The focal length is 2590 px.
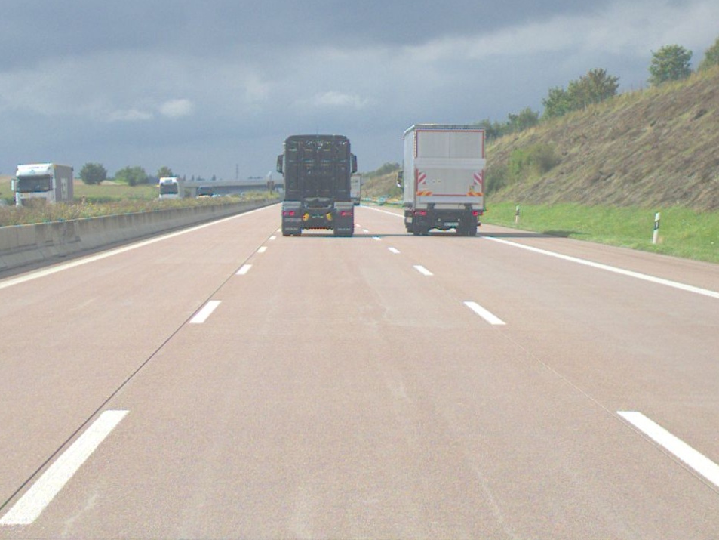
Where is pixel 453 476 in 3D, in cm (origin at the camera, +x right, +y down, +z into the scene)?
(50, 109, 1384)

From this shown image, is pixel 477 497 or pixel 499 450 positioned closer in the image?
pixel 477 497

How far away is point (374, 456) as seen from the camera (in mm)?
14819

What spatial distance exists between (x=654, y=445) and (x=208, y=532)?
467 cm

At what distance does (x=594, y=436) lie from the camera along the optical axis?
16.2m

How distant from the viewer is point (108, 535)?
11.4 m

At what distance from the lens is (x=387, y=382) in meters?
20.4

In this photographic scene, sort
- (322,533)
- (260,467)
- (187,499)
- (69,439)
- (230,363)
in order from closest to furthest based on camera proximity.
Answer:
(322,533)
(187,499)
(260,467)
(69,439)
(230,363)

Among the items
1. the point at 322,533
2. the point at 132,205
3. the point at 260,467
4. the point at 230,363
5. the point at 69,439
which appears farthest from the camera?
the point at 132,205

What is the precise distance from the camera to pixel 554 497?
42.6 feet

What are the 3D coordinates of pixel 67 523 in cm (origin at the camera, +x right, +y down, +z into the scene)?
(-133, 115, 1178)

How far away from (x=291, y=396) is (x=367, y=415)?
1666mm

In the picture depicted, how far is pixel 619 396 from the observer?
19.1 meters

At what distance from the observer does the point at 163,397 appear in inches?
739

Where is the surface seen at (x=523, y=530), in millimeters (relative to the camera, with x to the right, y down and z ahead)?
(742, 1165, 11684)

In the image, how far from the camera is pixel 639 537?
11484mm

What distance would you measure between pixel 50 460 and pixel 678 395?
21.2 feet

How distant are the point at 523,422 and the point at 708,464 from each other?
8.94ft

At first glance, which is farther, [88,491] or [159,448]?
[159,448]

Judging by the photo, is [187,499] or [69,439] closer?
[187,499]

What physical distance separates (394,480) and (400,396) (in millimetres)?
5404

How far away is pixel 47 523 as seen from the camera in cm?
1182

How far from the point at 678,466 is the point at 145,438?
134 inches
